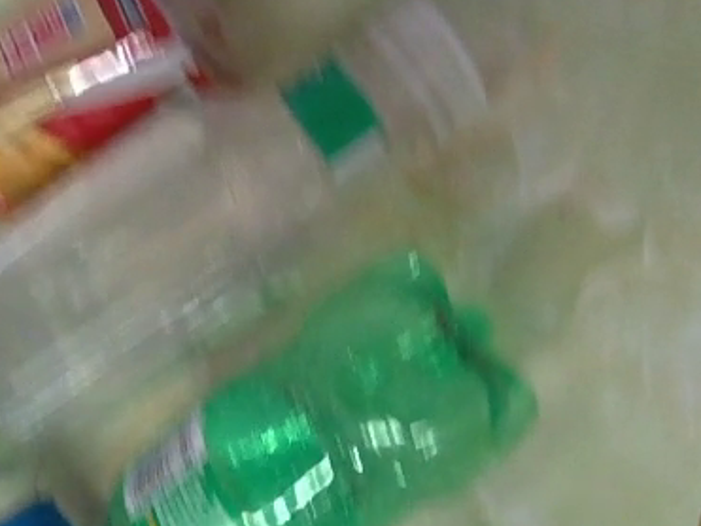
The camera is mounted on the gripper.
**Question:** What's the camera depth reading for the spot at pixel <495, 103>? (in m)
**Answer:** approx. 0.228 m

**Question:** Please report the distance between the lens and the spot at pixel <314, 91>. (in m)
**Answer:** approx. 0.198 m

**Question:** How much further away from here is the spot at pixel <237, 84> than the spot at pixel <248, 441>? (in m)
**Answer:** approx. 0.044 m

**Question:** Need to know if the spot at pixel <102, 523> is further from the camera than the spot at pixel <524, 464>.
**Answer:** yep

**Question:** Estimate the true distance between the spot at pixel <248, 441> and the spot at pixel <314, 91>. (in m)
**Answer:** approx. 0.093 m

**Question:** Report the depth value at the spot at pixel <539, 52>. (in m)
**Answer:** approx. 0.225 m

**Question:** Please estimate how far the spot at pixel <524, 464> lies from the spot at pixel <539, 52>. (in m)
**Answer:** approx. 0.124 m

